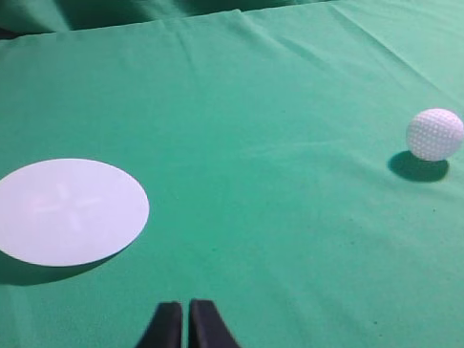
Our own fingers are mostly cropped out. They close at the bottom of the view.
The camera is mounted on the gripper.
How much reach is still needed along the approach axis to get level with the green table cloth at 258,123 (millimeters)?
About 338mm.
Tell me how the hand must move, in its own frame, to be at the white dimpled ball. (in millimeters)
The fingertips need to go 188mm to the right, 2mm up and 251mm forward.
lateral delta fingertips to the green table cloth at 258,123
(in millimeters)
70mm to the right or so.
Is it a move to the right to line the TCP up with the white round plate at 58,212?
no
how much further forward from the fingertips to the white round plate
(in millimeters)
220mm ahead.
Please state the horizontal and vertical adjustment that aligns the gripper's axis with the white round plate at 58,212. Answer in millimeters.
The alignment correction needed for the white round plate at 58,212 in the gripper frame is 92mm to the left and 50mm down.
